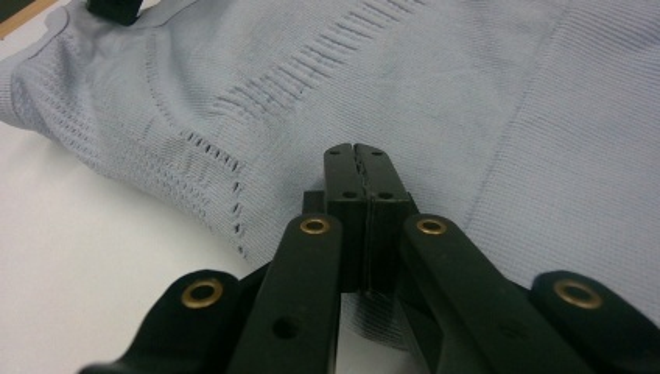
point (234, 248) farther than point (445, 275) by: 49 millimetres
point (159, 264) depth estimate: 128 millimetres
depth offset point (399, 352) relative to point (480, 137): -22 millimetres
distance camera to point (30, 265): 138 millimetres
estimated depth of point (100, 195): 152 millimetres
